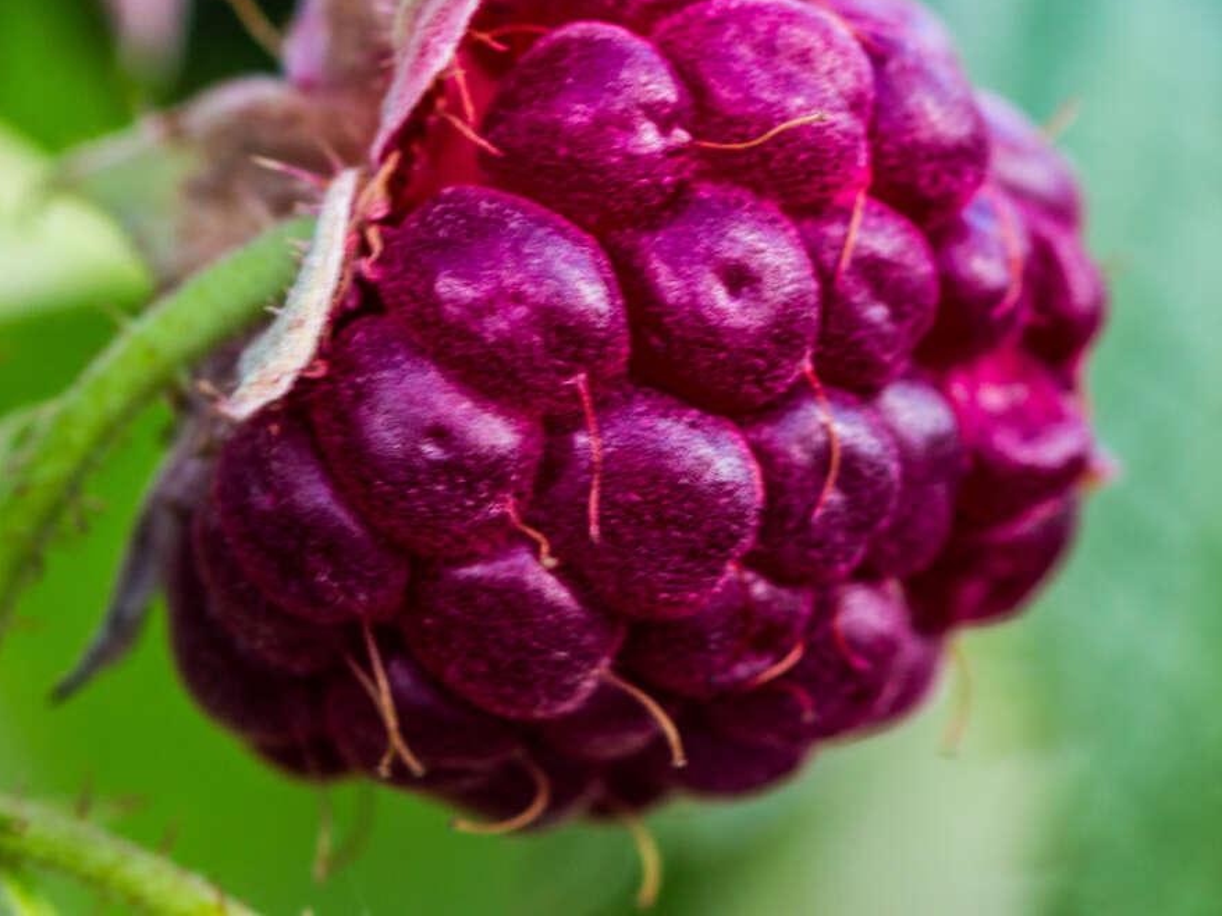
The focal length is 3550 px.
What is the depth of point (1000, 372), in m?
0.071
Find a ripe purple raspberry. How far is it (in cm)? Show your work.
Location: (653, 384)
Edge pixels: (373, 770), (917, 7)
Apparent size = √((917 − 373)² + (770 − 7)²) = 937 px
Physical size ≈ 1.8 cm
Depth = focal length × physical size ÷ apparent size = 3550 × 1.8 ÷ 937 = 6.8 cm
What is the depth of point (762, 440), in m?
0.066
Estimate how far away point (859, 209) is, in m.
0.067
